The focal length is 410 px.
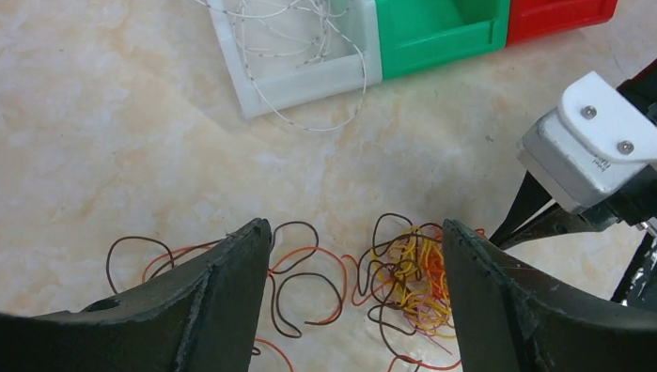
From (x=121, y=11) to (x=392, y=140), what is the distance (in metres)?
0.276

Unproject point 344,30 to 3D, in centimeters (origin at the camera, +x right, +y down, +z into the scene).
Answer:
(1.4, -13.7, 35.4)

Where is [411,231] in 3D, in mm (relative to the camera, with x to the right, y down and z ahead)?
(71, 39, 342)

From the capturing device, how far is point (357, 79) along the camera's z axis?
339 millimetres

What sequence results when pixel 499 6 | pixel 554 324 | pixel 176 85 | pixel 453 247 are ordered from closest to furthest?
pixel 554 324 → pixel 453 247 → pixel 499 6 → pixel 176 85

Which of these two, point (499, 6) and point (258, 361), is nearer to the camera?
point (258, 361)

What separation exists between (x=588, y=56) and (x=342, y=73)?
0.863ft

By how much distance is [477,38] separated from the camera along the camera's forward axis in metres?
0.348

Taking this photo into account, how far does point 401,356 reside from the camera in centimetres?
31.8

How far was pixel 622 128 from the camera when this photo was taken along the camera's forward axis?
0.504 ft

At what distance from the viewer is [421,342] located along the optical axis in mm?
321

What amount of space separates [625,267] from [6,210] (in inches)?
20.45

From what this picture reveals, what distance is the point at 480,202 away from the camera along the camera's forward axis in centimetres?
35.1

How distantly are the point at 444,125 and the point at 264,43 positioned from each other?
0.596ft

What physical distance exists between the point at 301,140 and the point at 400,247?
126mm

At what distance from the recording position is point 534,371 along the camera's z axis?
7.2 cm

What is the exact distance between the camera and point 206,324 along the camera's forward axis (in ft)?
0.295

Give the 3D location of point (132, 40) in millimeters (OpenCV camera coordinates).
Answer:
(-176, -131, 375)

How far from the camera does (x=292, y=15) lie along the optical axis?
385 mm

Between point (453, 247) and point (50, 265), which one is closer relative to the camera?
point (453, 247)

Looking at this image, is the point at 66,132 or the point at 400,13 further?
the point at 400,13

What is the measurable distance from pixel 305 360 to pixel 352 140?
0.605ft

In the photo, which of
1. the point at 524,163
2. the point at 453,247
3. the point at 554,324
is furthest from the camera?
the point at 524,163
